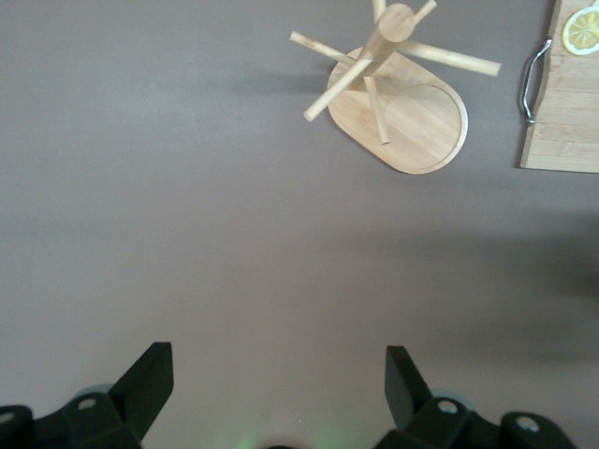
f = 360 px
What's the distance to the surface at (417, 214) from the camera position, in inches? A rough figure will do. 23 in
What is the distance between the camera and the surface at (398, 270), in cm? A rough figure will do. 60 cm
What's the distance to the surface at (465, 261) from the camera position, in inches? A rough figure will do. 23 in
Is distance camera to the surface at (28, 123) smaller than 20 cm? no
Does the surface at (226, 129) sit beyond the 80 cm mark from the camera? no
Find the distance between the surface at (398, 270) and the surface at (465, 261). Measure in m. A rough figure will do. 0.11 m
